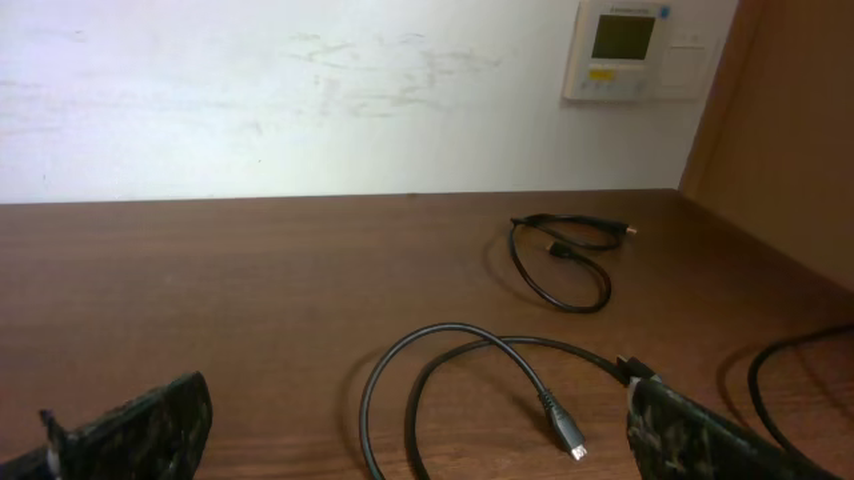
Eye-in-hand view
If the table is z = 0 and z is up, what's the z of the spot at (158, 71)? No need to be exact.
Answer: 0.17 meters
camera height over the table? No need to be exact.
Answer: 0.25 meters
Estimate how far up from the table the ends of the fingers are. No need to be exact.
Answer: 0.18 meters
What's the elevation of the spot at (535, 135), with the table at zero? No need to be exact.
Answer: 0.09 meters
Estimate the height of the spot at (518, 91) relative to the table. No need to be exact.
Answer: 0.15 meters
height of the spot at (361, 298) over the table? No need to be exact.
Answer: 0.00 meters
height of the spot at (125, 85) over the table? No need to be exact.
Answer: 0.15 meters
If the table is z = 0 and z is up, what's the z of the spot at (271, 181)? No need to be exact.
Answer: 0.02 meters
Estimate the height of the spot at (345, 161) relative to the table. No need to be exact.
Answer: 0.05 meters
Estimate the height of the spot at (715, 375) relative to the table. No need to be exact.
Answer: 0.00 meters
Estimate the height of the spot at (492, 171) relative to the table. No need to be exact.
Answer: 0.03 meters
